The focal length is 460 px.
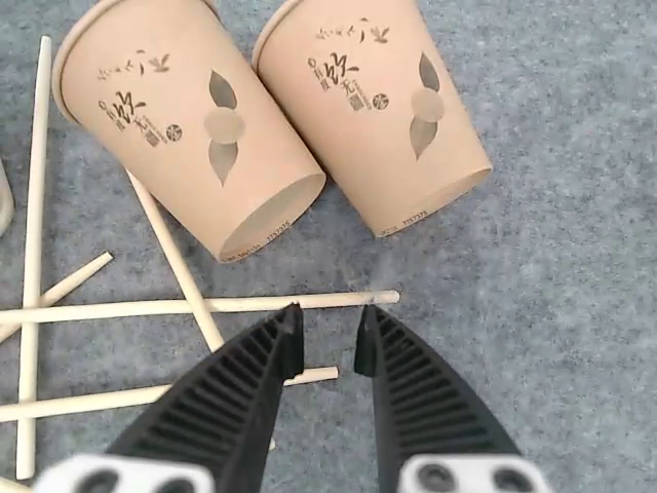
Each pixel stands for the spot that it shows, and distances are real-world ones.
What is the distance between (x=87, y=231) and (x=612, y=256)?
238 millimetres

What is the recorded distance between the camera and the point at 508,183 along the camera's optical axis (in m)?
0.224

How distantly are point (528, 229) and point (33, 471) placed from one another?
8.87 inches

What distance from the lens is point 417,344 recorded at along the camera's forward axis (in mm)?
111

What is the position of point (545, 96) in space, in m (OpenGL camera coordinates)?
(0.108, 0.079, -0.243)

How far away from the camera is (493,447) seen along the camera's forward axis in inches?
3.25

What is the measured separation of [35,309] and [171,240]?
5.8 centimetres

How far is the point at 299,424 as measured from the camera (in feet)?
0.593

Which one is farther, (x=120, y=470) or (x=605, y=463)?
(x=605, y=463)

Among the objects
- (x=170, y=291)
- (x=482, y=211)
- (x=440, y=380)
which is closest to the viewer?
(x=440, y=380)

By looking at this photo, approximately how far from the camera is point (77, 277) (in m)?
0.195

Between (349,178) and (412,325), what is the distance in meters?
0.068

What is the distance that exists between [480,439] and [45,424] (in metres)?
0.168

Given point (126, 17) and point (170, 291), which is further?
point (170, 291)

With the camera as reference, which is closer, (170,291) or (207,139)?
(207,139)

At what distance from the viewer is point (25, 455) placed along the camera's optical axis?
0.169 m

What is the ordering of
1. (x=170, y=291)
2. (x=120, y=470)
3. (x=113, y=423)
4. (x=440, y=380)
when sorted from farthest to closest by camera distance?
1. (x=170, y=291)
2. (x=113, y=423)
3. (x=440, y=380)
4. (x=120, y=470)

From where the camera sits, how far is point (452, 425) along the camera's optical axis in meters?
0.088

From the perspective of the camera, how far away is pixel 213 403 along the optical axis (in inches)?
3.61

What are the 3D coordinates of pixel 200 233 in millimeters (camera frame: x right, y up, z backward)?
(-51, 5, -170)

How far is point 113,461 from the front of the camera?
0.242ft

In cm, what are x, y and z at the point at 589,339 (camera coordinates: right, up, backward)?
(10.8, -4.0, -20.0)

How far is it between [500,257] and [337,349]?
0.280ft
